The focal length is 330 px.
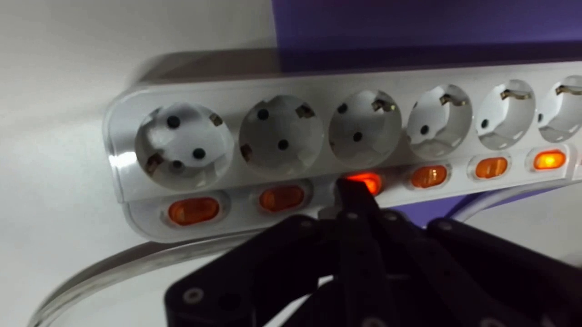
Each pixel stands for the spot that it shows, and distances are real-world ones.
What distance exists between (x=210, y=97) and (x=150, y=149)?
1.51 inches

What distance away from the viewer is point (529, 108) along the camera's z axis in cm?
18.7

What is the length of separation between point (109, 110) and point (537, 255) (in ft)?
0.517

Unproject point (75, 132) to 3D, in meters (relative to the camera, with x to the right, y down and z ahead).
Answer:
(-0.106, -0.016, 0.163)

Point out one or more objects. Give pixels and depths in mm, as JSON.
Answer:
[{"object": "lit switch", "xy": [549, 159], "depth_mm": 203}]

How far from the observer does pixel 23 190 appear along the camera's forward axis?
6.47 inches

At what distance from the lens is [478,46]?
210 mm

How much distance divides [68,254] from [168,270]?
5.2 centimetres

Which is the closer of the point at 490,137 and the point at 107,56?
the point at 107,56

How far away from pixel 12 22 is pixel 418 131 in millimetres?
201

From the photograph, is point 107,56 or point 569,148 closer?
point 107,56

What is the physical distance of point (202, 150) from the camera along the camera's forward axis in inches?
6.38

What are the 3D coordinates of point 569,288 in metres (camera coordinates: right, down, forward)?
(0.075, 0.034, 0.091)

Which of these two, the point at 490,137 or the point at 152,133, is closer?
the point at 152,133

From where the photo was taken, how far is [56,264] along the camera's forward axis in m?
0.180

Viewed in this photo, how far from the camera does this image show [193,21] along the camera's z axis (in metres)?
0.162

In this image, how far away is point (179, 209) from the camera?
15.1 cm

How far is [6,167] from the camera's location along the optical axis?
159mm
